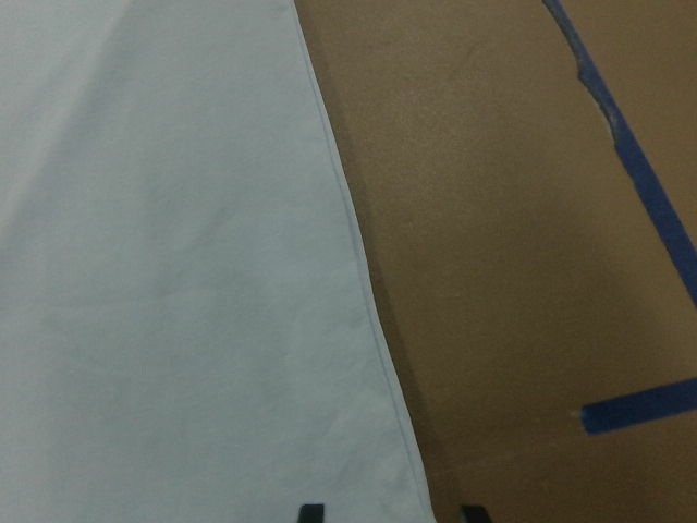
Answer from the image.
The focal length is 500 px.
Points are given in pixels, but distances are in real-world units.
Calculate the distance from the spot at pixel (459,307) to the spot at pixel (260,390). Roughly is fine. Tell me briefly.
Answer:
That's roughly 8 cm.
Is the spot at pixel (459,307) farther from the camera than the spot at pixel (520,62), or is it the other way around? Tell me briefly.
Answer:
The spot at pixel (520,62) lies farther out.
the depth at the spot at pixel (310,283)? Roughly is fine. Tell me briefly.
Answer:
About 21 cm.
Which has the lower depth value, the spot at pixel (53,278) or the spot at pixel (323,351)? Tell me briefly.
Answer:
It's the spot at pixel (323,351).
Work out how far the spot at pixel (652,384) is from the camera's viewpoint. Roughly is fine. Tell me briefly.
Answer:
Estimated at 18 cm.
how far apart the spot at pixel (652,384) and the spot at pixel (53,278)
Roughly is fine. Tell me briefly.
Answer:
I'd say 25 cm.
